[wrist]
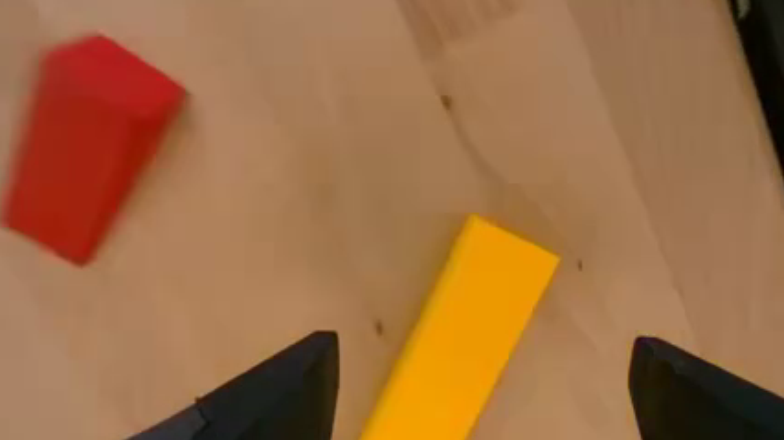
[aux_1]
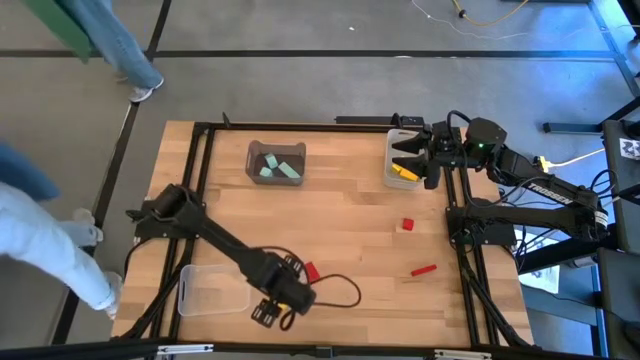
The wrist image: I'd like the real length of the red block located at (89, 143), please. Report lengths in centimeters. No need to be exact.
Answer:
7 centimeters.
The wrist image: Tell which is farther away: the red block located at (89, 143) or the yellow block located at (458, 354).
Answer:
The yellow block.
